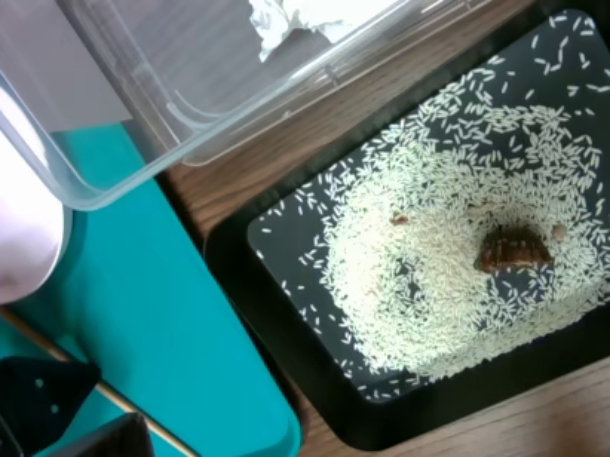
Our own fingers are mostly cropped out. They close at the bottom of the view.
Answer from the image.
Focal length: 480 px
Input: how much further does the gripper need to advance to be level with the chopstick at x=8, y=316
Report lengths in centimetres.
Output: 26.1 centimetres.
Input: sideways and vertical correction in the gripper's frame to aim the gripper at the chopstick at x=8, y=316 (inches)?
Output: 11.9 inches to the left and 5.0 inches down.
